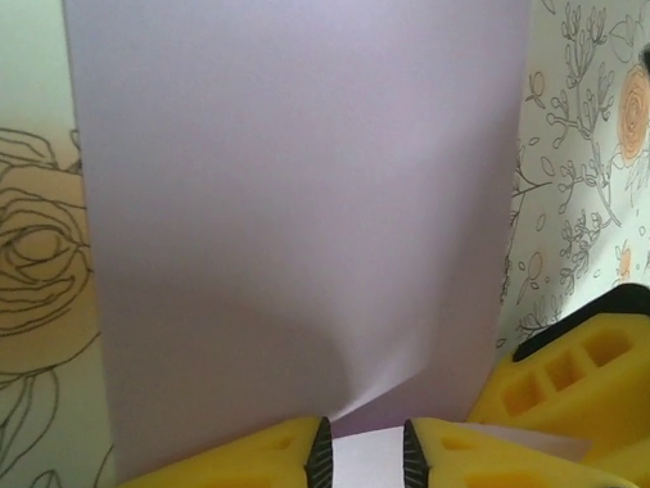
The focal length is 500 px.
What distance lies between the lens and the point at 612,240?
201mm

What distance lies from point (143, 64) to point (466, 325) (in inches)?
3.86

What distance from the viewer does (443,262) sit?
118 millimetres

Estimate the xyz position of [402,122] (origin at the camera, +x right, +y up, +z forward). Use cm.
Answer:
(1.6, 2.5, 10.2)

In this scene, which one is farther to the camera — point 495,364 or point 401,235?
point 495,364

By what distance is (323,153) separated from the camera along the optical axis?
0.09 meters

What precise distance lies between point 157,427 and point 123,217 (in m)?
0.03

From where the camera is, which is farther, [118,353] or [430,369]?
[430,369]

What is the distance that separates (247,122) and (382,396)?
0.214 feet

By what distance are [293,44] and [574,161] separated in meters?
0.12

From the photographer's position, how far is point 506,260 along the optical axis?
14.1 centimetres

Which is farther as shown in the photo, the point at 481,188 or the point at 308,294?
the point at 481,188

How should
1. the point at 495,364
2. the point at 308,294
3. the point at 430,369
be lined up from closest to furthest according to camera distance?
the point at 308,294 < the point at 430,369 < the point at 495,364

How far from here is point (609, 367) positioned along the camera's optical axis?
11.0 cm

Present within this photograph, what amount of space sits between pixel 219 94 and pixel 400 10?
44 mm

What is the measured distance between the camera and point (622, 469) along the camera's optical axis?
91mm

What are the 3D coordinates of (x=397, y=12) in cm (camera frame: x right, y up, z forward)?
(1.4, 4.5, 9.6)

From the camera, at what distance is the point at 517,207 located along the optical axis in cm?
14.1

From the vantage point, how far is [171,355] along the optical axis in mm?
75

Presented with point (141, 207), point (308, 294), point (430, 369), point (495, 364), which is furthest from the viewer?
point (495, 364)

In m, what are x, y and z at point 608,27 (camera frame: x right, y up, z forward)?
(0.099, 0.076, 0.169)

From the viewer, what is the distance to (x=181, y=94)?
71 mm

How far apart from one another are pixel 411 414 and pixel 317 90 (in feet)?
0.25
